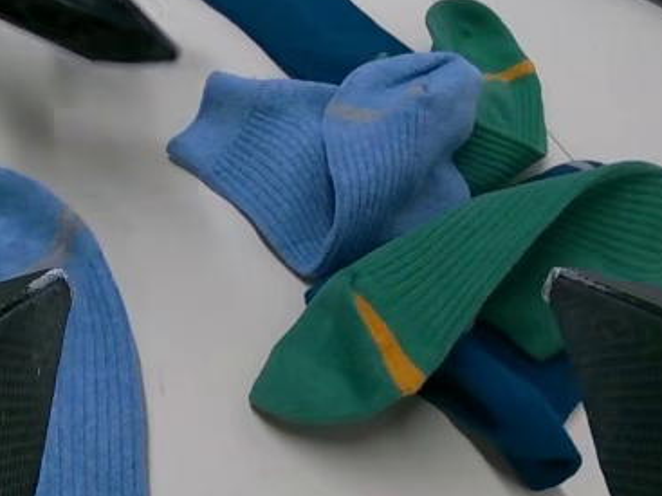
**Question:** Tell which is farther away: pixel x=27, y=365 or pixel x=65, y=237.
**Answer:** pixel x=65, y=237

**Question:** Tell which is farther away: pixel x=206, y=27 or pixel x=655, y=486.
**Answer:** pixel x=206, y=27

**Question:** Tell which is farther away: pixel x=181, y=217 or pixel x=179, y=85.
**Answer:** pixel x=179, y=85

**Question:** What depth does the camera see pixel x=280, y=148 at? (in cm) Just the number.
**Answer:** 27.4

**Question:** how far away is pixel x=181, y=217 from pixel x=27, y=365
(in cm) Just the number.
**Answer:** 18.4

